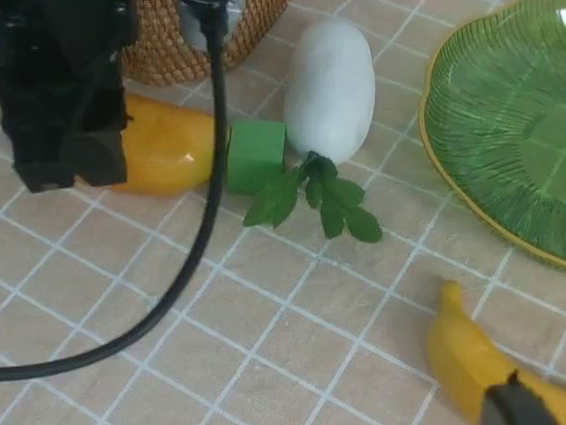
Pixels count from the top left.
Which of the two, the point at (8,48) or the point at (420,222), is further from the camera?

point at (420,222)

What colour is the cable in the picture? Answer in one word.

Black

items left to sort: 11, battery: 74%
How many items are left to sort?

There are 11 items left to sort.

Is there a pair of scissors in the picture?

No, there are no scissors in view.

Say the depth of the green cube at (256,154). Report lengths in centimetres. Number only.

55.9

does the point at (147,79) sit further than 110 cm away from the lens
(Y/N)

N

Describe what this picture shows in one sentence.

A beige surface with a pale grid holds a green plate, a green block, a white rounded object with leaves beside it, an orange object, a yellow banana-like object and part of a woven basket, with dark gripper parts and a black cable in front.

